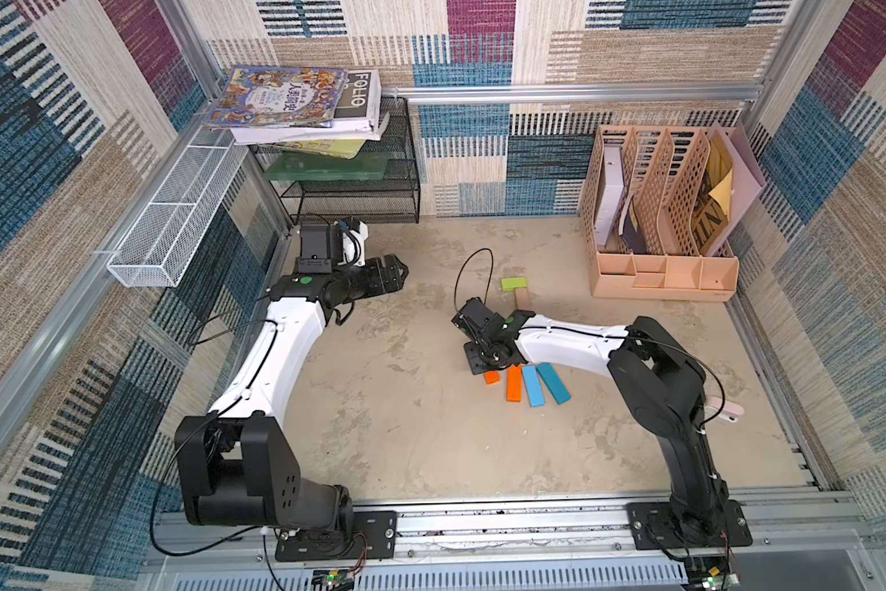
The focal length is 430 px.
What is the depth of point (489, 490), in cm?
80.2
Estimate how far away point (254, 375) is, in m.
0.473
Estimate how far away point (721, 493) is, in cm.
65.8
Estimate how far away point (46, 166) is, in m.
0.577
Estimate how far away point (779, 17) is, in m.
0.861
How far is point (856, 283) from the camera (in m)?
0.760
